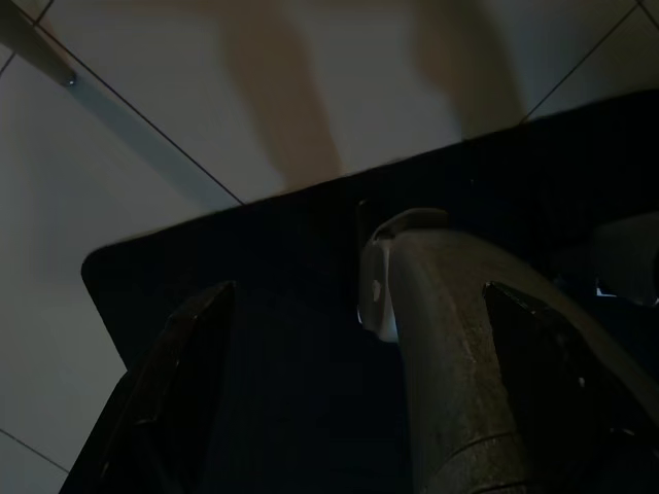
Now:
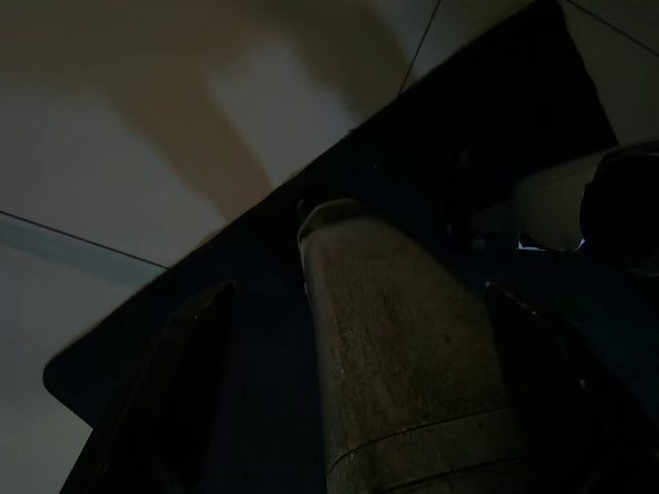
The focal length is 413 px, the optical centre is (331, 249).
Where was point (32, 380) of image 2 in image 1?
[68, 263]
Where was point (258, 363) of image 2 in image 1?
[288, 331]
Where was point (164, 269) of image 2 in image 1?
[238, 203]
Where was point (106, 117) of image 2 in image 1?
[248, 41]
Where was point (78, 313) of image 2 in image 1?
[140, 215]
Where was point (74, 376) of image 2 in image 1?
[109, 275]
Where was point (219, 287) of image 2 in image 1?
on the gripper
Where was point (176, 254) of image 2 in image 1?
[255, 194]
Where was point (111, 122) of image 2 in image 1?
[251, 47]
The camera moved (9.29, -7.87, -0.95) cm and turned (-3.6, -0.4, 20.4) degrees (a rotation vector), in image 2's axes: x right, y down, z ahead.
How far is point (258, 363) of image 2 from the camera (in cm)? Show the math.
Same point in image 1: (288, 331)
Lens distortion: small
With the camera's turn undone = (288, 331) rotated by (3.6, 0.4, -20.4) degrees = (318, 314)
Disparity in x = 318 − 258 = 60 px
Pixels from centre = 318 − 331 = -13 px
Depth = (focal length × move right − pixels from centre × move ahead) ÷ disparity = (413 × 9.29 − (-13) × (-0.95)) ÷ 60 = (3836.77 − 12.35) ÷ 60 = 3824.42 ÷ 60 = 63.7 cm
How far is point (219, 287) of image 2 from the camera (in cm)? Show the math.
Same point in image 1: it moves with the camera, so can't triangulate
Estimated depth ≈ 9.9 cm
